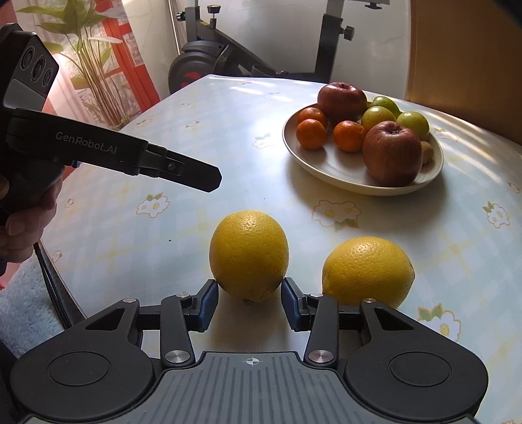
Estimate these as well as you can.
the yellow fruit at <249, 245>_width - 0.045 m
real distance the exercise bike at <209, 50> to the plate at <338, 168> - 0.926 m
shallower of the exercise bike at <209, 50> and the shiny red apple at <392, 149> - the shiny red apple
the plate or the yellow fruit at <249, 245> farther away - the plate
